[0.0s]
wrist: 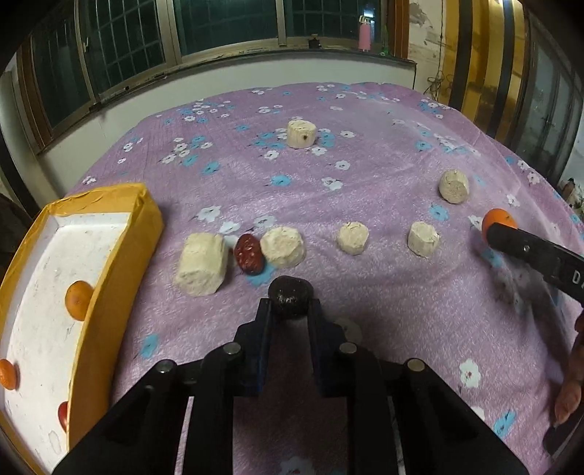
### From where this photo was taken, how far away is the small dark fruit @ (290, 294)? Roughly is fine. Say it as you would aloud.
five inches

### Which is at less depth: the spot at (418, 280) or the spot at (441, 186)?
the spot at (418, 280)

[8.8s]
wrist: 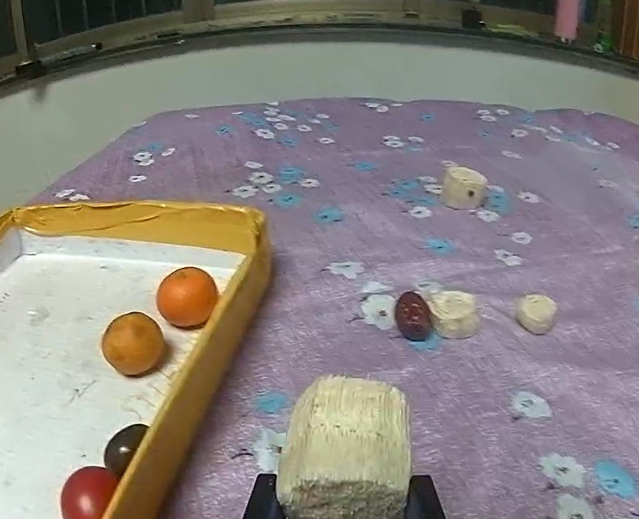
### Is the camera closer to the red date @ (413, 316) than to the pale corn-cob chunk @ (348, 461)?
no

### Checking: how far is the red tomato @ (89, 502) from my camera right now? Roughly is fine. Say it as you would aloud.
five inches

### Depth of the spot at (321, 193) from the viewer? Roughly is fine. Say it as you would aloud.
sixteen inches

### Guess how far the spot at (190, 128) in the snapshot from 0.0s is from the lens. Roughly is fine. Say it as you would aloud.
thirteen inches

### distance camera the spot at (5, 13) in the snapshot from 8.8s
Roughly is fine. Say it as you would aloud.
fifty inches

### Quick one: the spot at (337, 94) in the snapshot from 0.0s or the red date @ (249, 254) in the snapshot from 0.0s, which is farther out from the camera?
the spot at (337, 94) in the snapshot from 0.0s

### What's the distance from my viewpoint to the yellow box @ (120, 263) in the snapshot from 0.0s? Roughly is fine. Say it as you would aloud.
five inches

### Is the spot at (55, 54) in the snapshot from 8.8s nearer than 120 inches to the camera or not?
yes

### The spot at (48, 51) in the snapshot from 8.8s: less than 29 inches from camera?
no

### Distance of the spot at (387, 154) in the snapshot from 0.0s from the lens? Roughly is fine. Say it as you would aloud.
nine inches

